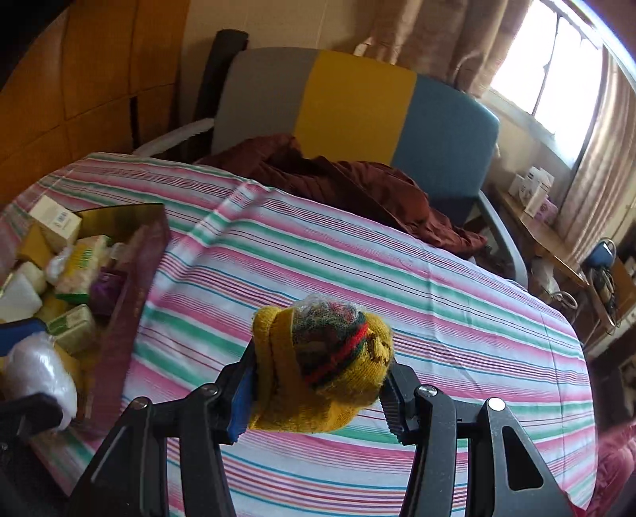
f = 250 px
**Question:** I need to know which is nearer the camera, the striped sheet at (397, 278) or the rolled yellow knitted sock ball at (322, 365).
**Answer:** That's the rolled yellow knitted sock ball.

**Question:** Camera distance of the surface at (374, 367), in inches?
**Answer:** Its depth is about 3.2 in.

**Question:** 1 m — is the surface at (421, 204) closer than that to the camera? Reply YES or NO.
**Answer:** YES

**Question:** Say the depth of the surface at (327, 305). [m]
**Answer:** It's 0.095 m away.

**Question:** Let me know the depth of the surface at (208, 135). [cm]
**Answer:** 86.5 cm from the camera.

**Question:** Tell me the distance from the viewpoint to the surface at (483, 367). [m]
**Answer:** About 0.260 m.

